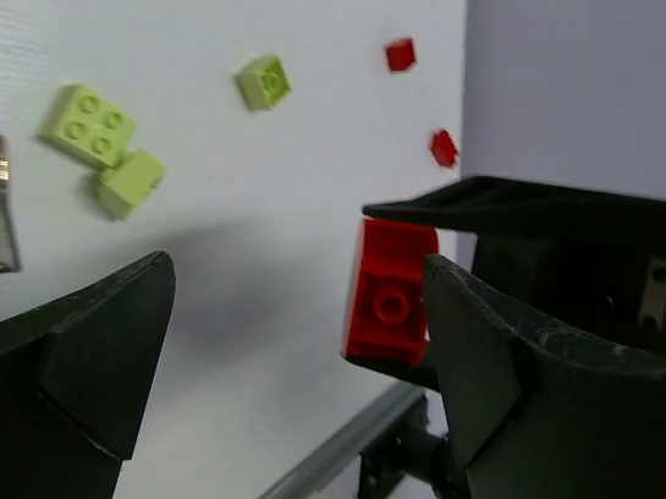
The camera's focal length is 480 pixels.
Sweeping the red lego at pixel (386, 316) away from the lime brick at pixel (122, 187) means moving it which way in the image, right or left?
right
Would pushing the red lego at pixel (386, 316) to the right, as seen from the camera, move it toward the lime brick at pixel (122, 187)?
no
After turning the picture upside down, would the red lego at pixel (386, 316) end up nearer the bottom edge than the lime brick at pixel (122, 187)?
no
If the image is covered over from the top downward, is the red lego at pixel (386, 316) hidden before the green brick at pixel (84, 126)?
no
